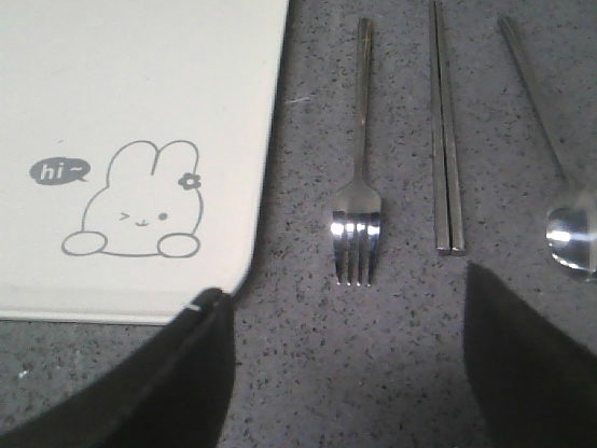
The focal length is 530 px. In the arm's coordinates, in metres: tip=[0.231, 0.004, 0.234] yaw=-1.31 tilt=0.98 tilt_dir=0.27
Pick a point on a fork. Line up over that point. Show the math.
Fork: at (358, 175)
Going straight down, the gripper lands at: (361, 432)
Gap right in the picture ~ 0.002 m
Gap up in the picture ~ 0.121 m
Picture right, in the arm's axes = (cos(yaw), sin(yaw)) = (cos(-1.31), sin(-1.31)) = (0.258, -0.966)
Picture up, in the arm's axes = (-sin(yaw), cos(yaw)) = (0.966, 0.258)
Move = gap right * picture right + gap up * picture up = 0.002 * (0.258, -0.966) + 0.121 * (0.966, 0.258) = (0.117, 0.029) m
Goal = tip + move = (0.231, 0.004) + (0.117, 0.029) = (0.348, 0.033) m
Length of the move = sqrt(0.117**2 + 0.029**2) = 0.121 m
Lined up to begin with (within 0.02 m)? 0.121 >= 0.02, so no
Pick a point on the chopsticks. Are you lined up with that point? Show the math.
Chopsticks: at (445, 136)
Going straight down, the gripper lands at: (361, 432)
Gap right in the picture ~ 0.051 m
Gap up in the picture ~ 0.149 m
Picture right, in the arm's axes = (cos(yaw), sin(yaw)) = (cos(-1.31), sin(-1.31)) = (0.258, -0.966)
Picture up, in the arm's axes = (-sin(yaw), cos(yaw)) = (0.966, 0.258)
Move = gap right * picture right + gap up * picture up = 0.051 * (0.258, -0.966) + 0.149 * (0.966, 0.258) = (0.157, -0.011) m
Goal = tip + move = (0.231, 0.004) + (0.157, -0.011) = (0.388, -0.007) m
Length of the move = sqrt(0.157**2 + (-0.011)**2) = 0.157 m
Lined up (within 0.02 m)? 0.157 >= 0.02, so no
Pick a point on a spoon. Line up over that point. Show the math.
Spoon: at (567, 175)
Going straight down, the gripper lands at: (361, 432)
Gap right in the picture ~ 0.112 m
Gap up in the picture ~ 0.122 m
Picture right, in the arm's axes = (cos(yaw), sin(yaw)) = (cos(-1.31), sin(-1.31)) = (0.258, -0.966)
Picture up, in the arm's axes = (-sin(yaw), cos(yaw)) = (0.966, 0.258)
Move = gap right * picture right + gap up * picture up = 0.112 * (0.258, -0.966) + 0.122 * (0.966, 0.258) = (0.147, -0.077) m
Goal = tip + move = (0.231, 0.004) + (0.147, -0.077) = (0.378, -0.073) m
Length of the move = sqrt(0.147**2 + (-0.077)**2) = 0.166 m
Lined up to begin with (within 0.02 m)? 0.166 >= 0.02, so no
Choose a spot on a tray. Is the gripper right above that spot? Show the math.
Tray: at (129, 60)
Going straight down, the gripper lands at: (361, 432)
Gap right in the picture ~ -0.137 m
Gap up in the picture ~ 0.212 m
Picture right, in the arm's axes = (cos(yaw), sin(yaw)) = (cos(-1.31), sin(-1.31)) = (0.258, -0.966)
Picture up, in the arm's axes = (-sin(yaw), cos(yaw)) = (0.966, 0.258)
Move = gap right * picture right + gap up * picture up = -0.137 * (0.258, -0.966) + 0.212 * (0.966, 0.258) = (0.169, 0.187) m
Goal = tip + move = (0.231, 0.004) + (0.169, 0.187) = (0.400, 0.191) m
Length of the move = sqrt(0.169**2 + 0.187**2) = 0.252 m
Lined up (within 0.02 m)? 0.252 >= 0.02, so no
